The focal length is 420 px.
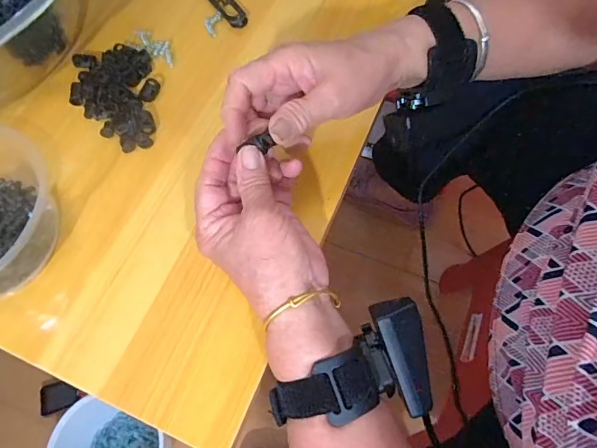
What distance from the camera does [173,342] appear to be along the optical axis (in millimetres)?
283

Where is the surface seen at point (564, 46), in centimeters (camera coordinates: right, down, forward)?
(19.2, -12.8, 29.7)

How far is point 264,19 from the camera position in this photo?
16.30 inches

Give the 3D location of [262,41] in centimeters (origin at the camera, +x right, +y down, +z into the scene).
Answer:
(-3.4, -17.5, 39.9)

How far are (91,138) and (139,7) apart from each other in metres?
0.163

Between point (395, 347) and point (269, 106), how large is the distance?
18.6 centimetres

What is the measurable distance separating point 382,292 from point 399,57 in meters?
0.617

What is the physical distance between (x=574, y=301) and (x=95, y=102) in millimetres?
384

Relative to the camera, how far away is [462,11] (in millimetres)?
284

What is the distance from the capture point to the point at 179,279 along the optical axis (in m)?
0.303

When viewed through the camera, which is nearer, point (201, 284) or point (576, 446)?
point (576, 446)

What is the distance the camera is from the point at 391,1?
1.394ft

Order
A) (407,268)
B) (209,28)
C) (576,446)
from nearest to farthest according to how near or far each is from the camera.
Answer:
1. (576,446)
2. (209,28)
3. (407,268)

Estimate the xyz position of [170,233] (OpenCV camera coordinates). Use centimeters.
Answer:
(-9.7, 0.7, 31.7)

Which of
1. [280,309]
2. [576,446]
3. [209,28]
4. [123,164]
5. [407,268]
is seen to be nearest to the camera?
[576,446]

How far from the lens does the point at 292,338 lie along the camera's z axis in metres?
0.245

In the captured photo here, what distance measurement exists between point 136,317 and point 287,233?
124 millimetres

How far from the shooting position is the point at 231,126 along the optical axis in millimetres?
275

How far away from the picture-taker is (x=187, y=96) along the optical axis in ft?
1.234

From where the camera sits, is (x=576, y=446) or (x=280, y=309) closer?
(x=576, y=446)

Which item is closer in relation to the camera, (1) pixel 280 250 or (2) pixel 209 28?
(1) pixel 280 250

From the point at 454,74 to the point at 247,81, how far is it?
15.0 cm

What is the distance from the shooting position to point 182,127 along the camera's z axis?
35.7cm
